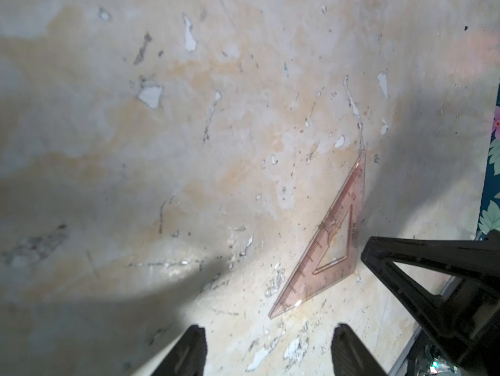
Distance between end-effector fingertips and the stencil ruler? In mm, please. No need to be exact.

67 mm

